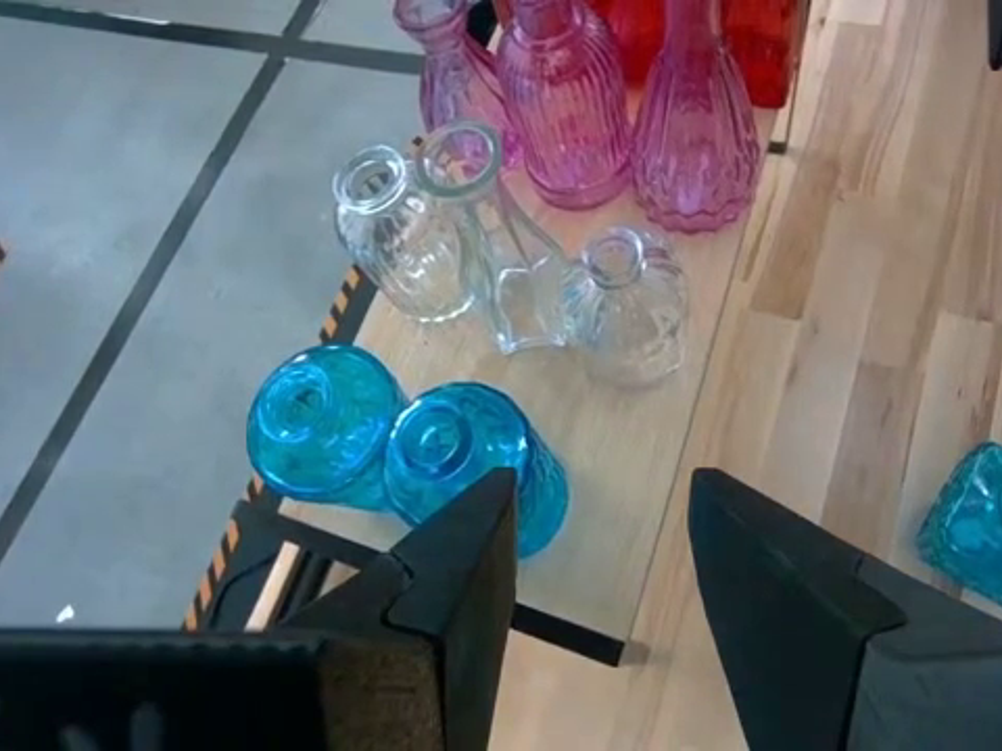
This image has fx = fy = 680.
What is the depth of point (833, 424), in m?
0.46
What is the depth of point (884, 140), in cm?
53.4
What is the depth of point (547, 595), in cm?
31.6
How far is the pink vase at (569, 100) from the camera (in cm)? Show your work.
Real size ~ 5.8 cm
Endpoints: (510, 110), (625, 92)
Size in pixels = sqrt((625 - 510)**2 + (110 - 92)**2) = 116 px
Distance from the camera = focal length * real size / size in pixels = 680 * 5.8 / 116 = 34.0 cm
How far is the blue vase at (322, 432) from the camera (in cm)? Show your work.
Real size ~ 6.5 cm
Endpoints: (312, 499), (336, 347)
Size in pixels = sqrt((336 - 312)**2 + (499 - 347)**2) = 154 px
Distance from the camera = focal length * real size / size in pixels = 680 * 6.5 / 154 = 28.7 cm
